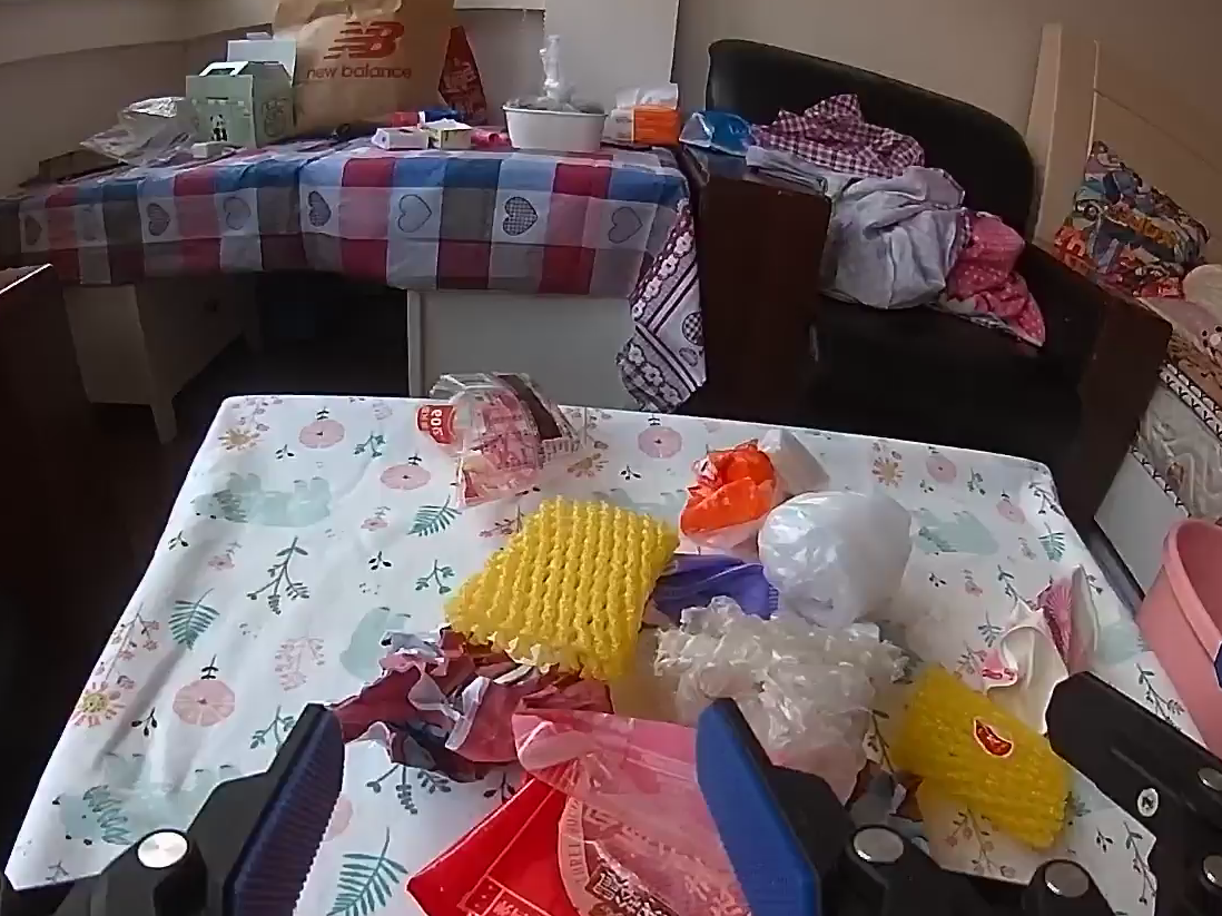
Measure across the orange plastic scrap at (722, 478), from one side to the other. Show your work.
True size ~ 3.3 cm
Edges: (715, 451), (735, 526)
Apparent size = sqrt((735 - 715)**2 + (526 - 451)**2) = 78 px
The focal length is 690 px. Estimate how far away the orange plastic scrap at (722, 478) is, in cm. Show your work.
Depth = focal length * true size / apparent size = 690 * 3.3 / 78 = 29.2 cm
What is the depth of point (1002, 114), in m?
1.129
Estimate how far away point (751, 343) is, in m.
0.921
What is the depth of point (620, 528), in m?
0.247
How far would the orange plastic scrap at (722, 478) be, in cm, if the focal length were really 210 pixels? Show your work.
Depth = focal length * true size / apparent size = 210 * 3.3 / 78 = 8.9 cm
